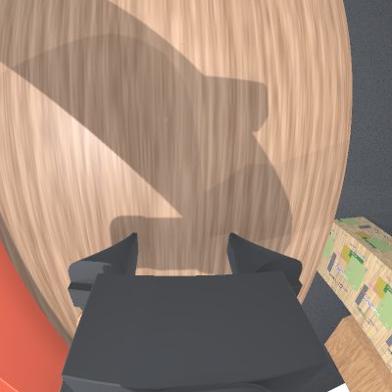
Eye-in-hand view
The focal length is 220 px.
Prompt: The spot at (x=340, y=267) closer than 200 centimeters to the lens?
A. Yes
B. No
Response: A

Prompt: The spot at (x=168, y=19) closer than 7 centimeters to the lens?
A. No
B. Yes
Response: A

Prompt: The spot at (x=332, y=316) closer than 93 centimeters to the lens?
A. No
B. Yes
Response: A

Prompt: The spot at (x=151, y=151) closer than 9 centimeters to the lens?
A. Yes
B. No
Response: B

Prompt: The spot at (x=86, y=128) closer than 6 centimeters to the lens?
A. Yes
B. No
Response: B

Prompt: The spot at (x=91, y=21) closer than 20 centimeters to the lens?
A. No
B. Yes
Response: B

